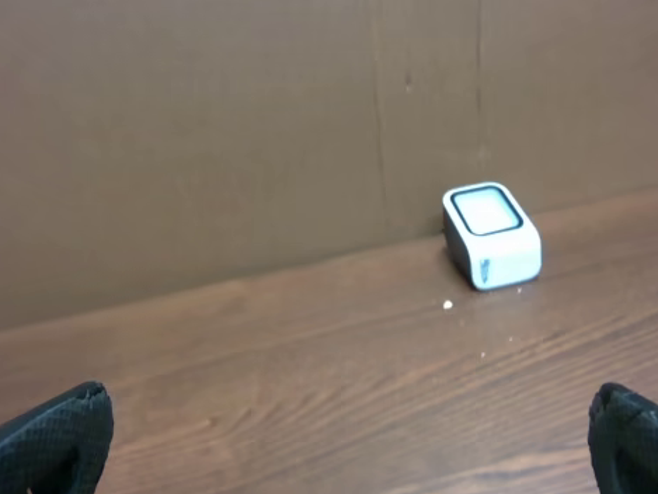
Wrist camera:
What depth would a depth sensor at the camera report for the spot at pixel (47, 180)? 23.6 inches.
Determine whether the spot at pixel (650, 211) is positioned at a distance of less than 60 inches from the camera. Yes.
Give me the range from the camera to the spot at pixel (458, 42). 22.7 inches.
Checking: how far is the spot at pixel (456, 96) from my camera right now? 24.0 inches.
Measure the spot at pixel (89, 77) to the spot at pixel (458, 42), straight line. 18.0 inches.
